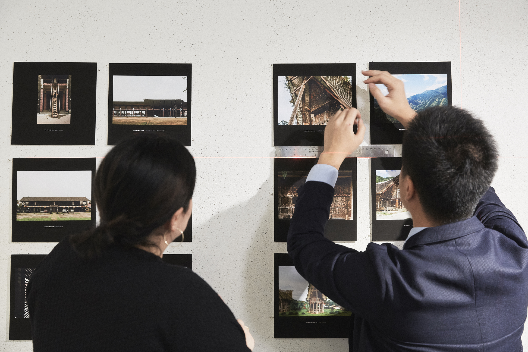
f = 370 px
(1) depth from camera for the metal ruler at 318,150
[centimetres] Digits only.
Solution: 95.7
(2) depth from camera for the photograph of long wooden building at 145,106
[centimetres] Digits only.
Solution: 96.0
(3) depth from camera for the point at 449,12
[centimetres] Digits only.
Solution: 97.3
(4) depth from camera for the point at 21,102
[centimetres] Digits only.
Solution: 95.2
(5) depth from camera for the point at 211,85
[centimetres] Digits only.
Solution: 95.8
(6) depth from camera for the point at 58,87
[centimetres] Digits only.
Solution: 95.6
